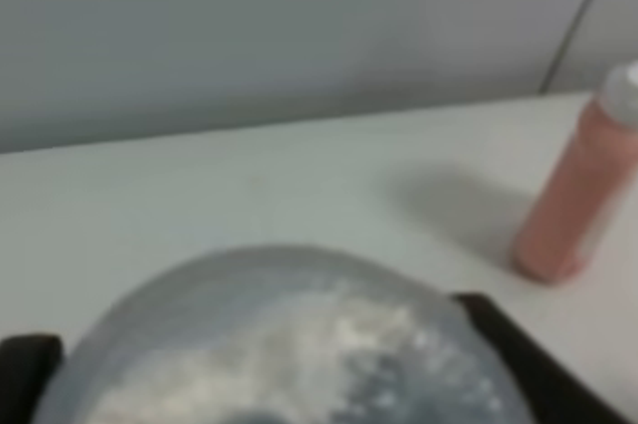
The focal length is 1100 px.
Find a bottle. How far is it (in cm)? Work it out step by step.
Pixel: (622, 124)
Edges: (563, 153), (624, 191)
Size in pixels = √((624 − 563)² + (191 − 153)²) = 72 px
Actual size ≈ 3.2 cm
Depth = focal length × actual size / size in pixels = 1100 × 3.2 / 72 = 48.9 cm
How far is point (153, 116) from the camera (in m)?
0.573
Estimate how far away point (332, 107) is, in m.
0.630
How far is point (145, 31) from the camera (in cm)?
53.4
